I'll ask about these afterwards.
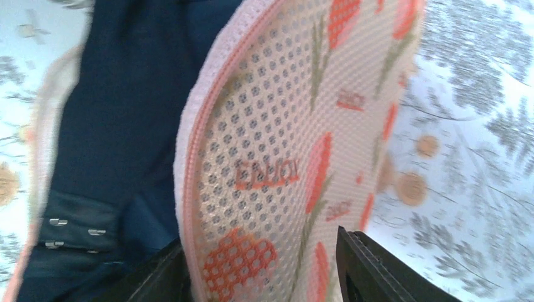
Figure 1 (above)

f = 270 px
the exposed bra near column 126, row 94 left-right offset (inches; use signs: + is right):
-3.0
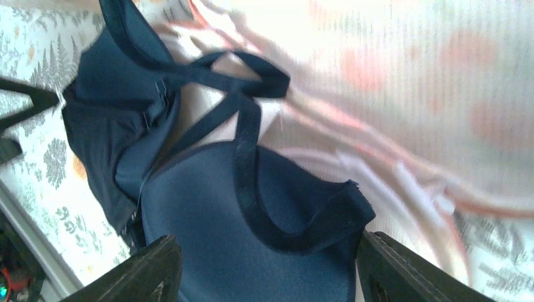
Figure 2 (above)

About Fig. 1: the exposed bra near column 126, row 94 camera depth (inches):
5.4
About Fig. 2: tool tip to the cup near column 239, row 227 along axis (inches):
1.8
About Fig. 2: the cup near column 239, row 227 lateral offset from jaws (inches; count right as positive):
-0.8
